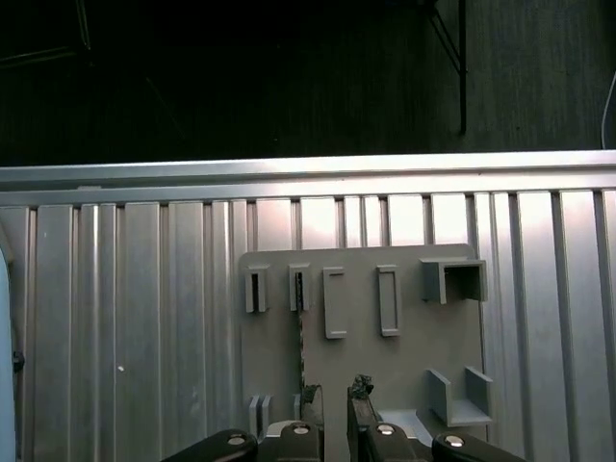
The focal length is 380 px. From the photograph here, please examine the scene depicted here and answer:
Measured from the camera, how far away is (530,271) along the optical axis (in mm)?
343

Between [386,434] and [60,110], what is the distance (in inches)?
56.95

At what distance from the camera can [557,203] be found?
351 mm

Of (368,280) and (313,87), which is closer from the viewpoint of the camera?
(368,280)

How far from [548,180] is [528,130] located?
998mm

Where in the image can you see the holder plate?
[404,380]

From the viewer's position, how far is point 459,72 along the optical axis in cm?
109.8

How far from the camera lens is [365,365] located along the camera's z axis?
33.0cm

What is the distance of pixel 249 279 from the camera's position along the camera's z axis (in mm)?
313

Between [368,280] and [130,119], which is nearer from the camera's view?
[368,280]

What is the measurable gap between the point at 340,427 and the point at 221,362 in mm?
117

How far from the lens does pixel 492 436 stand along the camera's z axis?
1.097ft

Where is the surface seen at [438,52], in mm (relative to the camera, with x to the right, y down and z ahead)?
(421, -587, 1207)

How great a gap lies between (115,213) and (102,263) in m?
0.05

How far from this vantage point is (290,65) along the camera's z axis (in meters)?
1.20

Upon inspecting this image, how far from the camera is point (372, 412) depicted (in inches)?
5.17

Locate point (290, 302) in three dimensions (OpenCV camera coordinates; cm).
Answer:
(-1.4, 5.8, 33.4)
